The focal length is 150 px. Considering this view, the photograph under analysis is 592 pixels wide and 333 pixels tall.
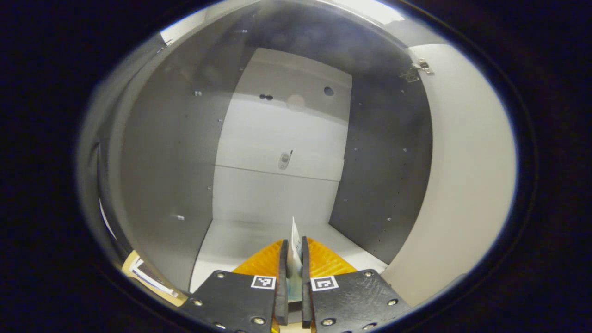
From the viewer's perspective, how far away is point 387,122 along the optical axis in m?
0.289

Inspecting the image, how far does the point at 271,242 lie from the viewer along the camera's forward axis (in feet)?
0.975

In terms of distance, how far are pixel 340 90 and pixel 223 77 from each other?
14.75 inches

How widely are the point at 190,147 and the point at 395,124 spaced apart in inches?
15.28

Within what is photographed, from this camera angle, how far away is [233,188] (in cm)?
34.0

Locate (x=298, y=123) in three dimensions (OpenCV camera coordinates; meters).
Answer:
(0.007, -0.138, 0.381)

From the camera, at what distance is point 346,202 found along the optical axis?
39.1 cm

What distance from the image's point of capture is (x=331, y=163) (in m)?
0.419

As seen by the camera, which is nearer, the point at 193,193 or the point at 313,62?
the point at 193,193

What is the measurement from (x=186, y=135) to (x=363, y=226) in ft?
1.315

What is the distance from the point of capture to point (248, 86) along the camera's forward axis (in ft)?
1.087

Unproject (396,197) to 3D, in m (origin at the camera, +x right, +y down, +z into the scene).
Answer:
(0.204, 0.067, 0.244)

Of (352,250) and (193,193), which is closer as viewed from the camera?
(193,193)

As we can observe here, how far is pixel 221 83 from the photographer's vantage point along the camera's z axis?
7.78 inches

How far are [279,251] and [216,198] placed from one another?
293 millimetres

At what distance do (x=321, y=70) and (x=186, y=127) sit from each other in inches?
18.31

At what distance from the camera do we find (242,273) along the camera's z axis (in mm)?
67

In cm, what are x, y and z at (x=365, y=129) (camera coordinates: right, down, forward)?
(19.2, -12.0, 36.1)

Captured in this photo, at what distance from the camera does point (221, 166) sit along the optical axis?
32.7 cm

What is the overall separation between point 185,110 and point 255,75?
319 millimetres

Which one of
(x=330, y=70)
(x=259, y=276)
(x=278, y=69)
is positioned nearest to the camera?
(x=259, y=276)

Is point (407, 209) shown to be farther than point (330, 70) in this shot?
No

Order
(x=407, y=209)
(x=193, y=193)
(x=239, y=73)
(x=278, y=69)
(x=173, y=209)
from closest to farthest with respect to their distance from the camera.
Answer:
(x=173, y=209) → (x=193, y=193) → (x=407, y=209) → (x=239, y=73) → (x=278, y=69)
